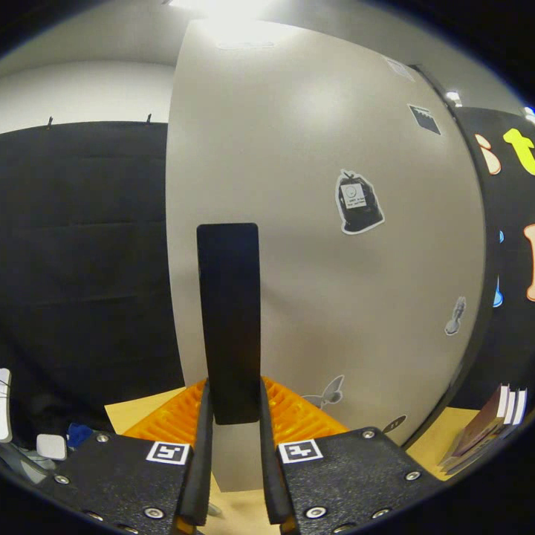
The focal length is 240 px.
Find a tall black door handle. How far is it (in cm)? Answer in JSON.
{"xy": [229, 319], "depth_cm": 11.7}
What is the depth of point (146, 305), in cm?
107.1
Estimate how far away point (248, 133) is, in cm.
14.7
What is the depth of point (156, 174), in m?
1.054
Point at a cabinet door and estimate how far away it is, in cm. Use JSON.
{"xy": [321, 223], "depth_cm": 15.8}
